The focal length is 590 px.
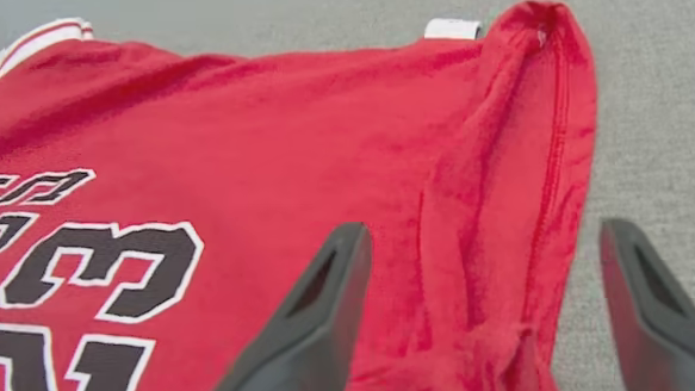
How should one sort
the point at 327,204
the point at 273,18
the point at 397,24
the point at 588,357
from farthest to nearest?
the point at 273,18
the point at 397,24
the point at 327,204
the point at 588,357

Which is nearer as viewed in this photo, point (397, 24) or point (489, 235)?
point (489, 235)

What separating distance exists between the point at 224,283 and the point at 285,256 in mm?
23

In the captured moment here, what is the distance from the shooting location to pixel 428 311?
174 millimetres

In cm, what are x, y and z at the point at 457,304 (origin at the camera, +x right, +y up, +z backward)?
(3.2, -3.2, -17.0)

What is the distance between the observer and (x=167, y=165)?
276mm

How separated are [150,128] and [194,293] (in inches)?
4.47

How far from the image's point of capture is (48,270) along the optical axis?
0.829ft

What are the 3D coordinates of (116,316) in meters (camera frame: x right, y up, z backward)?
(-0.079, -0.043, -0.224)

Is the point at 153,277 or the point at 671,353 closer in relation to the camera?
the point at 671,353

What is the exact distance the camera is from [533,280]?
0.177 m

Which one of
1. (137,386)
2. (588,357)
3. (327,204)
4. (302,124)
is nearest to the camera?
(588,357)

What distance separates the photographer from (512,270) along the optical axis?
17.8 centimetres

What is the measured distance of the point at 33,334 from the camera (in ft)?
0.757

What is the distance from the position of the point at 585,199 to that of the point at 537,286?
43mm

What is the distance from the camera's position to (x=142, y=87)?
31.9 cm

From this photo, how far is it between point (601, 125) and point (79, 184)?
23.0 centimetres

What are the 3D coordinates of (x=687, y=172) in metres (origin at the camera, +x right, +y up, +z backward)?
(0.121, 0.008, -0.191)

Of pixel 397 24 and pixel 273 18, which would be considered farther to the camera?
pixel 273 18

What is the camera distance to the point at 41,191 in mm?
295

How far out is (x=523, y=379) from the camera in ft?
0.477

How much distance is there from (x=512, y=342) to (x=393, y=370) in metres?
0.033

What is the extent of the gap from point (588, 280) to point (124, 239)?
179 mm
